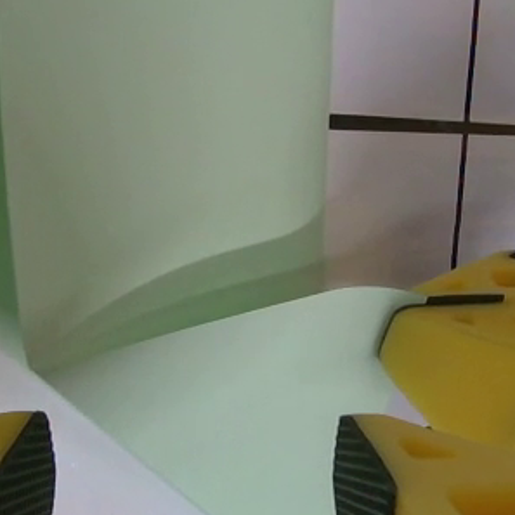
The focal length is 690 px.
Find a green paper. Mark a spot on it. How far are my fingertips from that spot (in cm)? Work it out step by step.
Where the fingertips would meet: pixel (194, 444), depth ≈ 9.4 cm
Green paper: pixel (228, 406), depth ≈ 14.7 cm
Forward = object depth - fingertip depth = 14.7 - 9.4 = 5.3 cm
Right of the fingertips ≈ 0.8 cm
Down from the fingertips ≈ 1.1 cm
Total distance = sqrt(forward^2 + right^2 + down^2) = sqrt(5.3^2 + 0.8^2 + 1.1^2) = 5.5 cm
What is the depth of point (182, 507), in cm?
14.9
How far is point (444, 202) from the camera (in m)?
0.215
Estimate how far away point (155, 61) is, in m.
0.129
